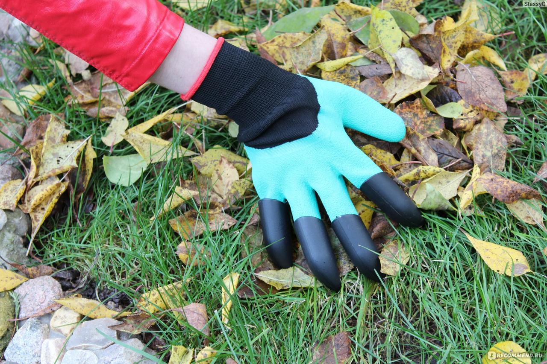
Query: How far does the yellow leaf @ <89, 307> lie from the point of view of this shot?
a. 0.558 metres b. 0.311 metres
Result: a. 0.558 metres
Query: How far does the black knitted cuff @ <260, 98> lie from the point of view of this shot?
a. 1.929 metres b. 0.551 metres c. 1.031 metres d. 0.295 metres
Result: b. 0.551 metres
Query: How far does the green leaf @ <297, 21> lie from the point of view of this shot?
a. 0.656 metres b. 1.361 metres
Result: a. 0.656 metres
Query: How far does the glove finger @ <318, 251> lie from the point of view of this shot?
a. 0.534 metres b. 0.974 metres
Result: a. 0.534 metres
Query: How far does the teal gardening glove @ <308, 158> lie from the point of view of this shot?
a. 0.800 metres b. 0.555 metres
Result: b. 0.555 metres
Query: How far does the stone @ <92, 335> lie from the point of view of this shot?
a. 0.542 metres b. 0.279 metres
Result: a. 0.542 metres
